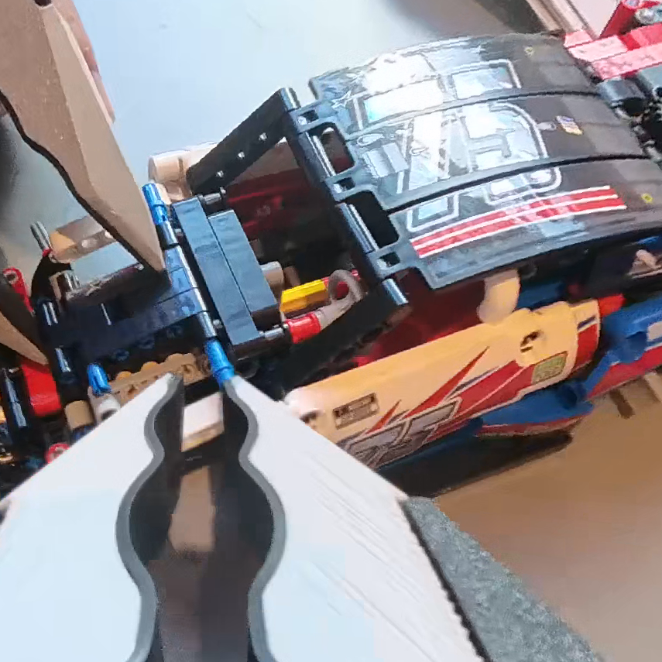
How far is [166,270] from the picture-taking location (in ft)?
0.562

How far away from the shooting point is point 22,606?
2.64 inches

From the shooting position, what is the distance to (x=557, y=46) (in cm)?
22.1

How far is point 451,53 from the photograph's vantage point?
19.9 cm

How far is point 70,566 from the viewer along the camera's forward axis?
0.075m

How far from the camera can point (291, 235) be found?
0.652 ft

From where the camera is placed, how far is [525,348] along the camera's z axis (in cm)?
18.5

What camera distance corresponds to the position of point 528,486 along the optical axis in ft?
0.681

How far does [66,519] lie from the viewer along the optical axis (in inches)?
3.28
